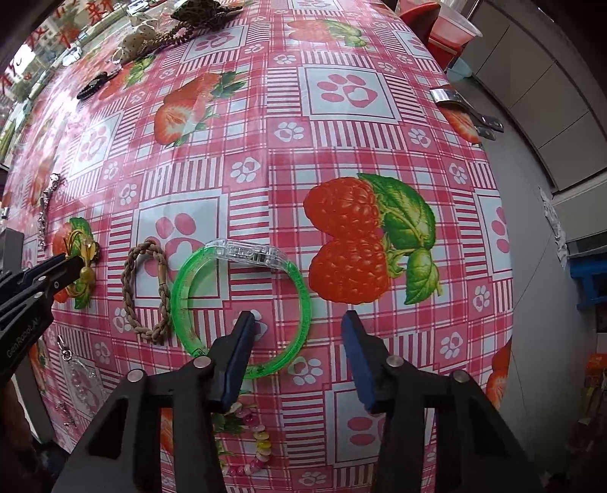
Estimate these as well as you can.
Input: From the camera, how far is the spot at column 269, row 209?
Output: It's about 13.6 centimeters away.
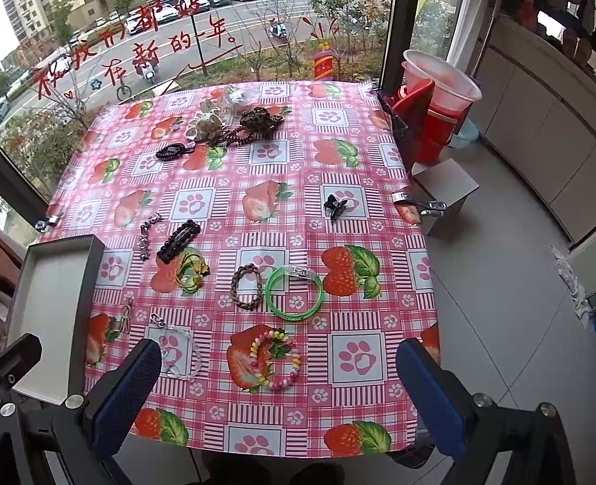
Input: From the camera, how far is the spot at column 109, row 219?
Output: It's about 44.7 centimeters away.
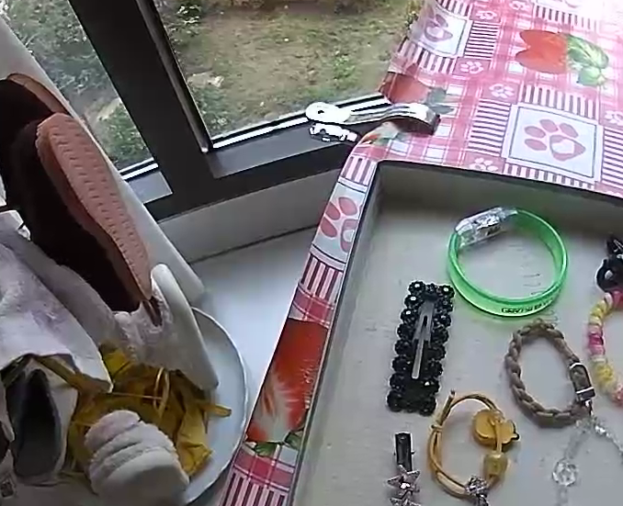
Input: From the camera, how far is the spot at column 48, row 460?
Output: It's about 67.7 centimeters away.
